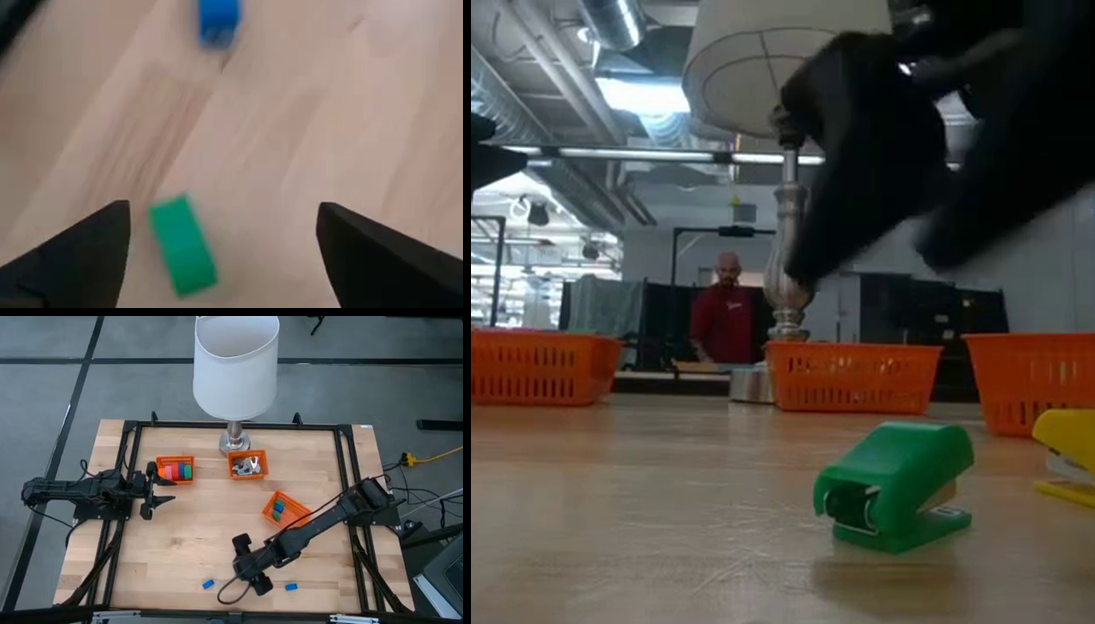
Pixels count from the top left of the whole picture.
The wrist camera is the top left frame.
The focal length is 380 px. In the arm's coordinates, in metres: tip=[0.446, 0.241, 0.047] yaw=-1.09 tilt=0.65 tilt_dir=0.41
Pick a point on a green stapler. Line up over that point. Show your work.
Green stapler: at (184, 246)
Where the gripper would land: (208, 236)
Offset right in the picture ≈ -0.012 m
Offset up in the picture ≈ -0.006 m
Picture right, in the arm's axes = (cos(yaw), sin(yaw)) = (cos(-1.09), sin(-1.09)) = (0.462, -0.887)
Picture up, in the arm's axes = (-sin(yaw), cos(yaw)) = (0.887, 0.462)
Move = offset right · picture right + offset up · picture up = -0.012 · (0.462, -0.887) + (-0.006) · (0.887, 0.462) = (-0.011, 0.008) m
New position = tip + move = (0.446, 0.241) + (-0.011, 0.008) = (0.435, 0.249) m
Length of the move = √((-0.011)² + 0.008²) = 0.014 m
Lined up to begin with (within 0.02 m)? 0.014 < 0.02, so yes
